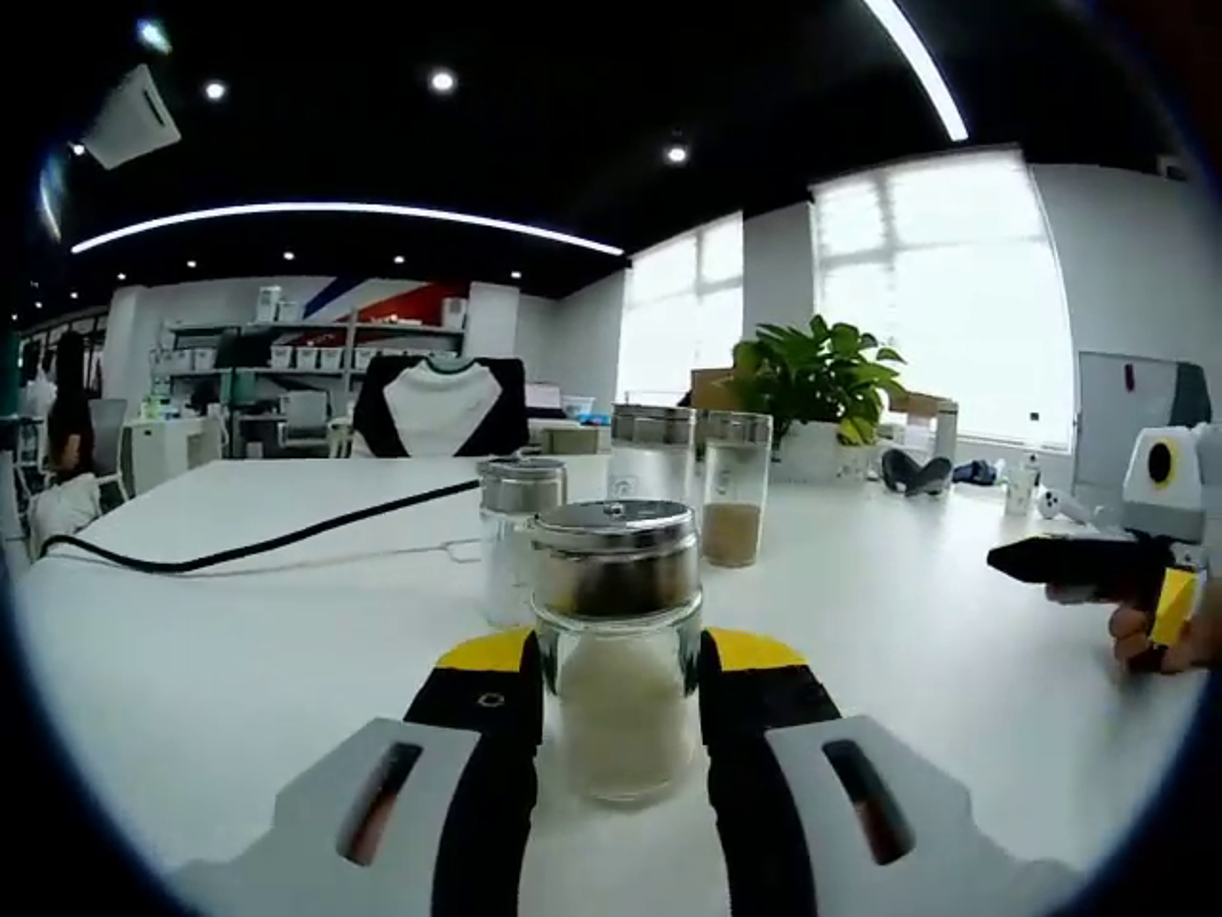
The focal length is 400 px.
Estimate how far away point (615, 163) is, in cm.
265.5
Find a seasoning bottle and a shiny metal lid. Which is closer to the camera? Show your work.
Seasoning bottle: at (617, 587), depth: about 8.3 cm
Shiny metal lid: at (520, 486), depth: about 18.4 cm
Compare the depths: 8.3 < 18.4
Answer: seasoning bottle
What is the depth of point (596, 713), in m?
0.09
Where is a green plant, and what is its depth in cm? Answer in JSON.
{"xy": [825, 373], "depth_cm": 73.3}
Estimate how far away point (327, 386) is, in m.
3.63
